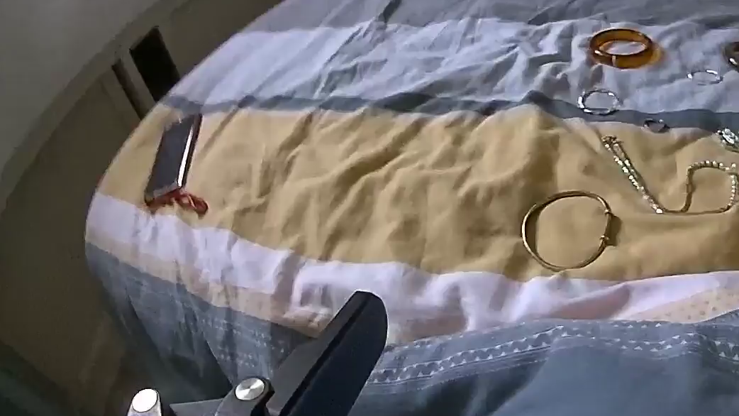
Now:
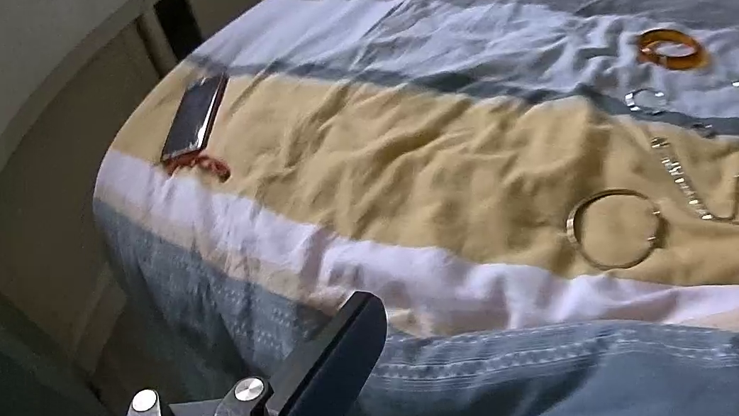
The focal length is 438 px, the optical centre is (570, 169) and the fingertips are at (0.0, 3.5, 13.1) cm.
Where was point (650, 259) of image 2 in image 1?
[602, 257]
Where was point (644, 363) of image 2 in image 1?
[587, 357]
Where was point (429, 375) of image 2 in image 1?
[388, 378]
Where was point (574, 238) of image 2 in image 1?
[527, 242]
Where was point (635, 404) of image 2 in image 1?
[583, 398]
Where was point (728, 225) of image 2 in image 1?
[681, 217]
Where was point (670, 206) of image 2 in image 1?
[622, 203]
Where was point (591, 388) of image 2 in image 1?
[538, 383]
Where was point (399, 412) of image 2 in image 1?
out of view
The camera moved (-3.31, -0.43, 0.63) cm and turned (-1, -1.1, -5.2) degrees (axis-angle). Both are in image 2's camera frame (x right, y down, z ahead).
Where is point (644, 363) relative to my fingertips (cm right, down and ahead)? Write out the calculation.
Same point in image 1: (587, 357)
Lens distortion: too large to triangulate
Depth by eye ≈ 22.2 cm
Right of the camera ≈ 4.1 cm
Down from the camera ≈ 10.7 cm
Offset = (right, down, depth) - fingertips = (4.1, 10.7, 22.2) - (0.0, 3.5, 13.1) = (4.1, 7.2, 9.1) cm
Between the fingers? no
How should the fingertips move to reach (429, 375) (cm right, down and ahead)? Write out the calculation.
Same point in image 1: (388, 378)
Lens distortion: too large to triangulate
Depth by eye ≈ 22.7 cm
Right of the camera ≈ -8.3 cm
Down from the camera ≈ 12.1 cm
Offset = (right, down, depth) - fingertips = (-8.3, 12.1, 22.7) - (0.0, 3.5, 13.1) = (-8.3, 8.6, 9.6) cm
Between the fingers? no
